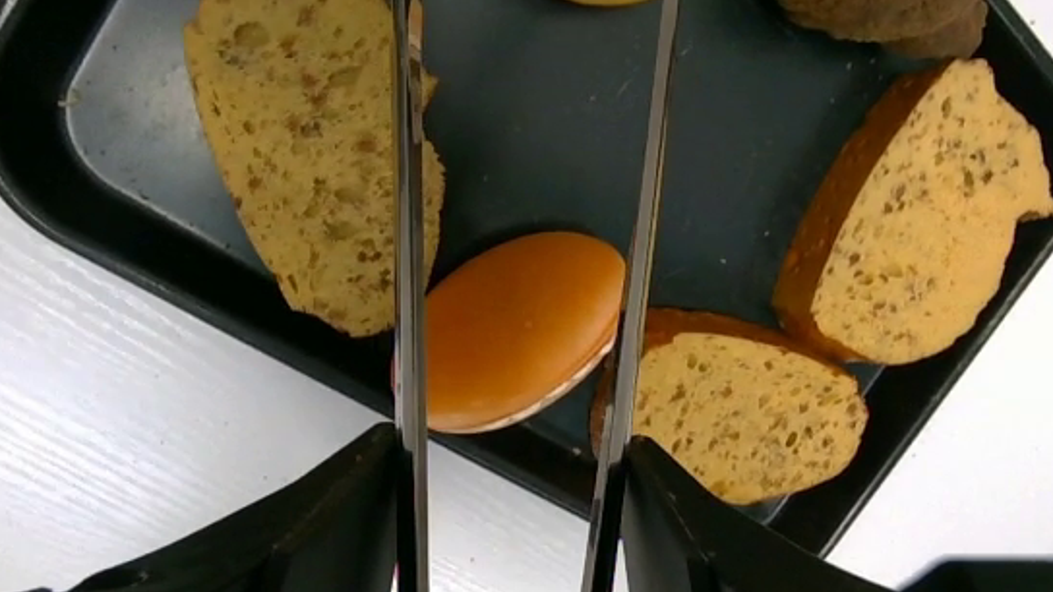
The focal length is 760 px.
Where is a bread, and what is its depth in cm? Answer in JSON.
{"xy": [895, 260], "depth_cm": 28.8}
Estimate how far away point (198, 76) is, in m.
0.20
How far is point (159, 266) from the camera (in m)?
0.22
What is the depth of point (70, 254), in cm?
22.9
